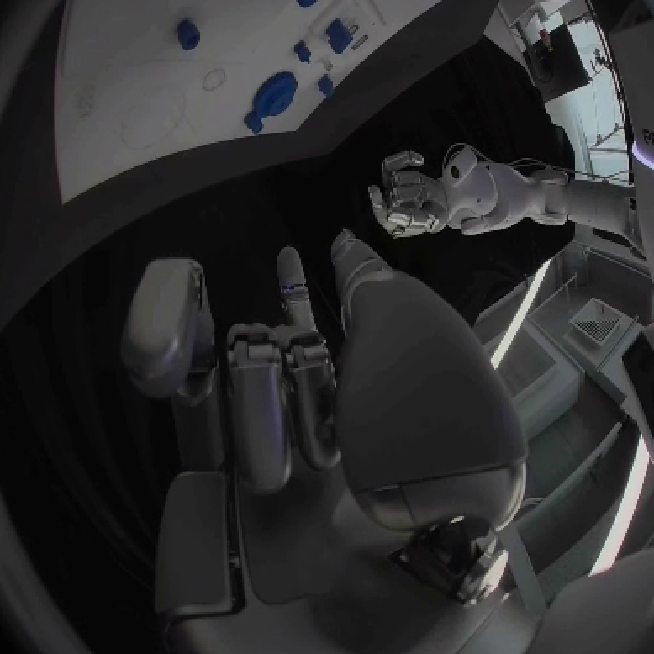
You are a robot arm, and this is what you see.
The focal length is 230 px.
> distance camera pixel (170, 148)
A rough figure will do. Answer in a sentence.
I'd estimate 19 centimeters.
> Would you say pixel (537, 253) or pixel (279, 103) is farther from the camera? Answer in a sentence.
I'd go with pixel (537, 253).
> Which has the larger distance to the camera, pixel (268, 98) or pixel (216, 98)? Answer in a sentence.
Pixel (268, 98) is further.
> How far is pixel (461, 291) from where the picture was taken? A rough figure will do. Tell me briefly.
124 centimeters, roughly.
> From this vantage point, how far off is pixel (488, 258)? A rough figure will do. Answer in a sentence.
Pixel (488, 258) sits about 115 centimeters away.
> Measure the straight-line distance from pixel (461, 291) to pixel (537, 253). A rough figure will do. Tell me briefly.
~61 centimeters
